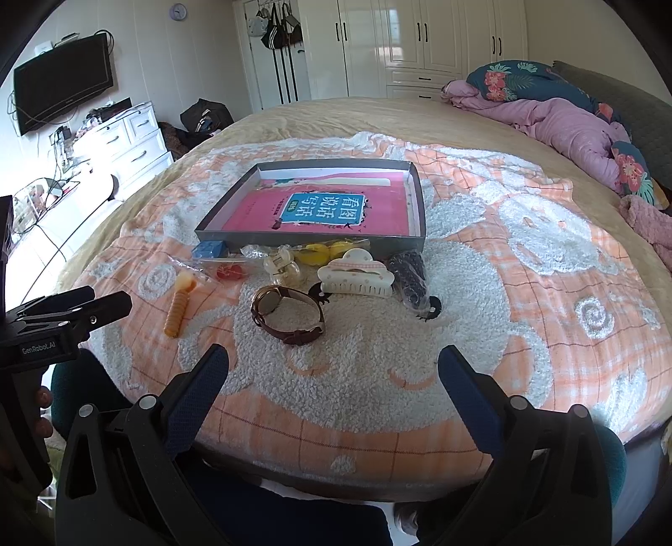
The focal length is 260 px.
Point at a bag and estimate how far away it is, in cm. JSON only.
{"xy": [206, 116], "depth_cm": 178.0}
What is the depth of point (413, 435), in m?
0.17
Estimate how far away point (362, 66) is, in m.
1.93
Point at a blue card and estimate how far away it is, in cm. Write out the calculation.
Position in the image: (332, 209)
Opposite edges: (284, 206), (363, 210)
Size in the image = √((363 - 284)² + (210 - 206)²) = 79 px
True size ≈ 12.4 cm
Depth = focal length × true size / size in the image = 260 × 12.4 / 79 = 40.8 cm
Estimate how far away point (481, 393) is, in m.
0.07
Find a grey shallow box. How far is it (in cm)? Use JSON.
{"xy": [264, 175], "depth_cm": 48.2}
